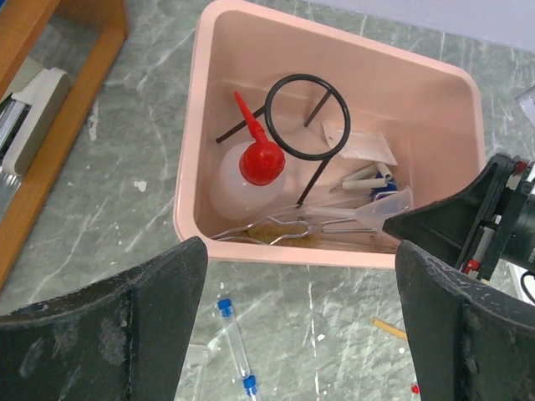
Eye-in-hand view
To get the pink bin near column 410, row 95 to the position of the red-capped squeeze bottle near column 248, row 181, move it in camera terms 0.166 m to the left, 0.107 m down and 0.117 m back.
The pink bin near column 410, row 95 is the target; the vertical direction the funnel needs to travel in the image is up.
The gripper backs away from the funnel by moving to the left.
